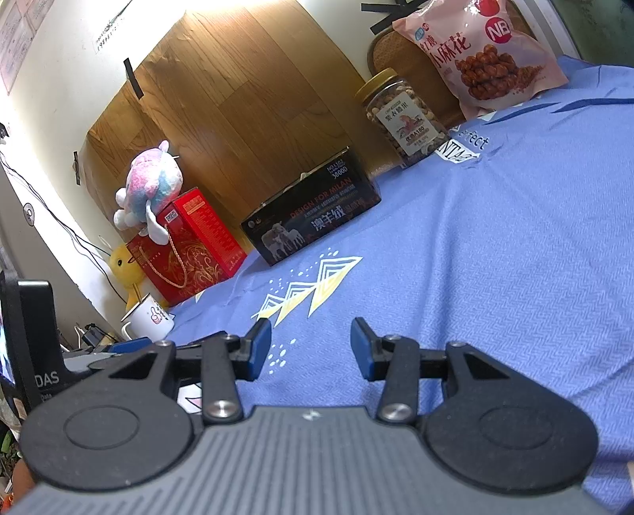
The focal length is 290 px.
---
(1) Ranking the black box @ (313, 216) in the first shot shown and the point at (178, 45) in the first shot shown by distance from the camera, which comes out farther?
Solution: point at (178, 45) in the first shot shown
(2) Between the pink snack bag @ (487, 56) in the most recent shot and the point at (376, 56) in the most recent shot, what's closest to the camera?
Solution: pink snack bag @ (487, 56) in the most recent shot
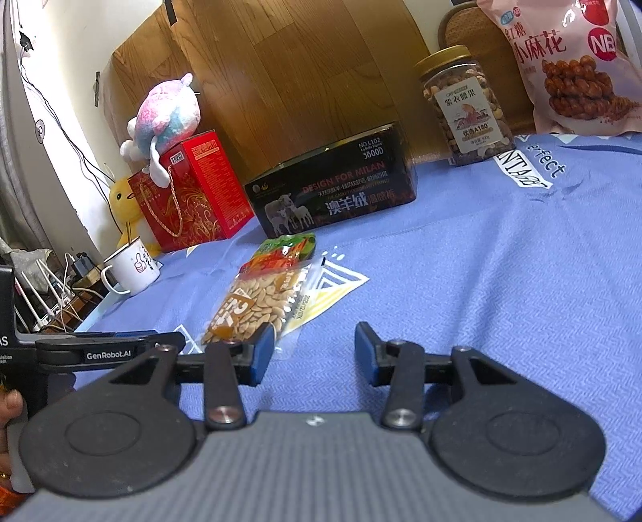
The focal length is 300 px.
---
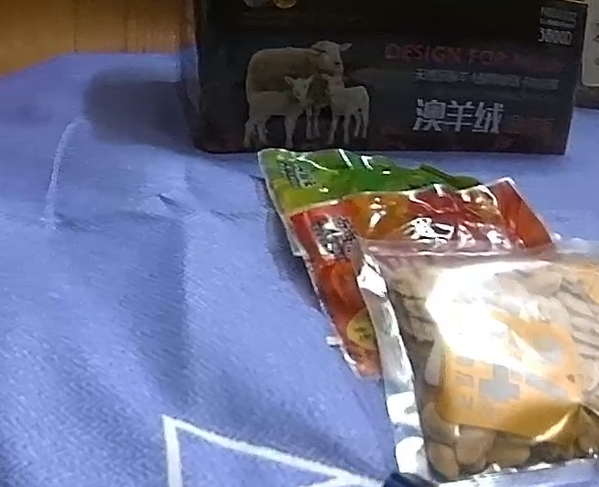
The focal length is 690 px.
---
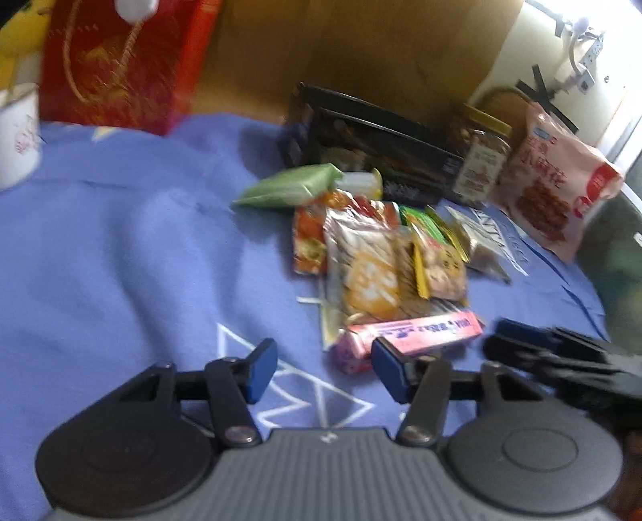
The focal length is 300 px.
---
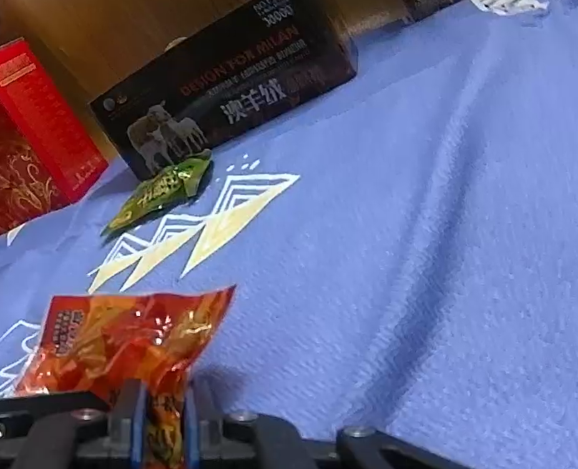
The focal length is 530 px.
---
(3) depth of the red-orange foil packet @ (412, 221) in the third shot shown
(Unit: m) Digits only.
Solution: 0.225
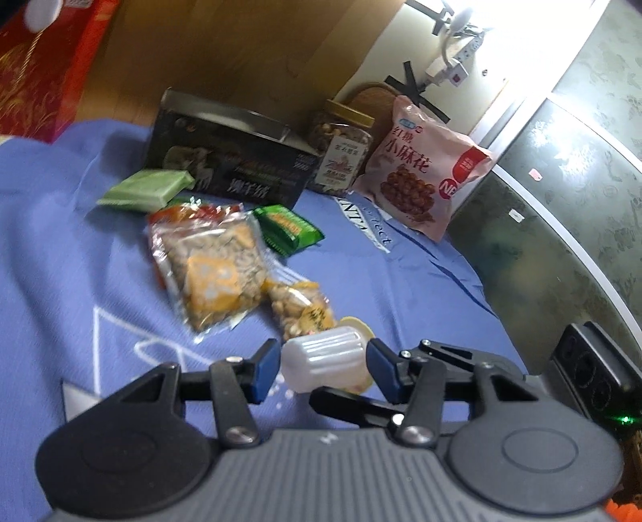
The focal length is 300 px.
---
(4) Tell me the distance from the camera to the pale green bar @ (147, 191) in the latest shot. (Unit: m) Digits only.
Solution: 0.200
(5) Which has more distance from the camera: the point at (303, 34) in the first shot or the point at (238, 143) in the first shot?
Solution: point at (238, 143) in the first shot
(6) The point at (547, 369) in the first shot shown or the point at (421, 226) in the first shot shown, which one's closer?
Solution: point at (547, 369) in the first shot shown
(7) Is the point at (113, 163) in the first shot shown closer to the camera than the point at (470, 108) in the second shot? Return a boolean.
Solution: False
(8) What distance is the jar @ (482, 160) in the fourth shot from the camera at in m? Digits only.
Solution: 0.378
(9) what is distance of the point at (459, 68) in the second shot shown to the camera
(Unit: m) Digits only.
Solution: 0.259
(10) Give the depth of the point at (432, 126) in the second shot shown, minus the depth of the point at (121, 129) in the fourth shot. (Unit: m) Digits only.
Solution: 0.127
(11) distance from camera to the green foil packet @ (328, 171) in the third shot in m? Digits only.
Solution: 0.266
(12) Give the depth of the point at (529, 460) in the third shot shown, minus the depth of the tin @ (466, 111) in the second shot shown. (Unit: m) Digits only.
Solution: -0.122
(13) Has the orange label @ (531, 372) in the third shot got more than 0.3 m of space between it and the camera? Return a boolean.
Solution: False
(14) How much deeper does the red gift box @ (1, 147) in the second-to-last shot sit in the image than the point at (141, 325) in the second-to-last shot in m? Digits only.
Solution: 0.317
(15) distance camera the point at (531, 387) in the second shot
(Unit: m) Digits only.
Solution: 0.054
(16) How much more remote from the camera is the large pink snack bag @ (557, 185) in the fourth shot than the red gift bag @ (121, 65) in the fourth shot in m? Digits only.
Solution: 0.170
